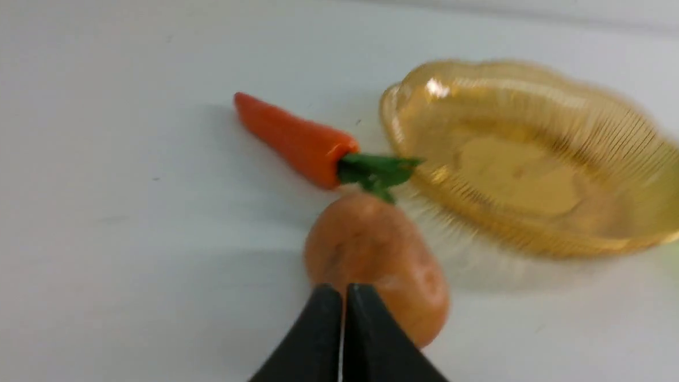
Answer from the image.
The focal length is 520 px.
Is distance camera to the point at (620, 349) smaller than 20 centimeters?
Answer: no
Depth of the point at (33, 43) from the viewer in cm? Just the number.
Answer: 51.7
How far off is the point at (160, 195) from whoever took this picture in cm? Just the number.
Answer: 34.9
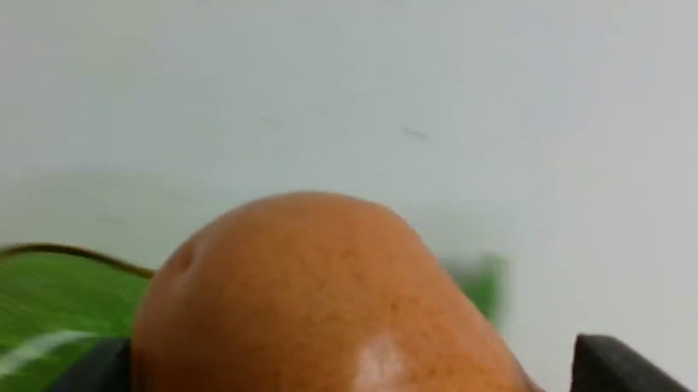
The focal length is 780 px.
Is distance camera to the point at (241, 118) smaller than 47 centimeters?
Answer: yes
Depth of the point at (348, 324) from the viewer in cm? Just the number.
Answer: 8.8
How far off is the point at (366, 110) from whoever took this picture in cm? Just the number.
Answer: 27.6
